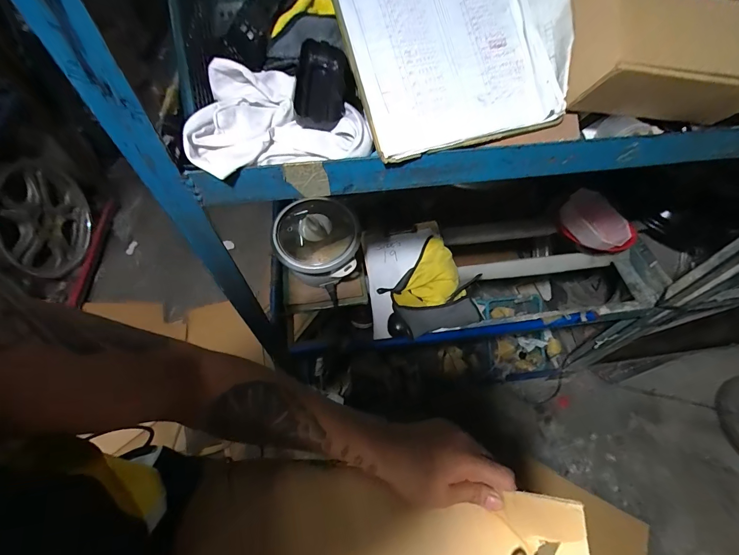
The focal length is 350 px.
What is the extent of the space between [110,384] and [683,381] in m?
2.087

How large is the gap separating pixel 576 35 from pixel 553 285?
1366 mm

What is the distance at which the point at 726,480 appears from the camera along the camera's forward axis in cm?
134.2

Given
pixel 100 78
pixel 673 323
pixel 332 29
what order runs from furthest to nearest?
pixel 673 323
pixel 332 29
pixel 100 78

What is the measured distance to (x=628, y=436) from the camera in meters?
1.424

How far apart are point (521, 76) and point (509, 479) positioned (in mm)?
432

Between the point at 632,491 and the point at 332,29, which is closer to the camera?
the point at 332,29

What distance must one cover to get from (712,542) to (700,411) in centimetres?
47.5

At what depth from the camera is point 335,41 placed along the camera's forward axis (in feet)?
1.346

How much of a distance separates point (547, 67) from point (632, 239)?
0.766 metres

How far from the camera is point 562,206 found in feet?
3.288

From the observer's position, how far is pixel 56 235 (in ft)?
5.826

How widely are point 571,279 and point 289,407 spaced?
162.4 cm

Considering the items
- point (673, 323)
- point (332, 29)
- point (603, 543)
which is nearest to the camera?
point (332, 29)

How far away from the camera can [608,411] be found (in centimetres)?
147.3

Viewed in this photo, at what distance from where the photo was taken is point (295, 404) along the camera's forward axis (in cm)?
36.7

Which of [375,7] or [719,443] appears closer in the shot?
[375,7]

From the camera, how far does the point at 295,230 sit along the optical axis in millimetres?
798

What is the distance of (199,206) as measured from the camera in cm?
39.5

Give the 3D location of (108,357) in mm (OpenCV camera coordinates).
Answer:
(-196, 60, 261)

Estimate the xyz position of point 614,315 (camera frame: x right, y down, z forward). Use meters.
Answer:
(0.651, 0.102, 0.920)

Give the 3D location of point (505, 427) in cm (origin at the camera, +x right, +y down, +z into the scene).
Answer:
(51.2, 56.1, 129.9)

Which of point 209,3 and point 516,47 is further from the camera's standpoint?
point 209,3
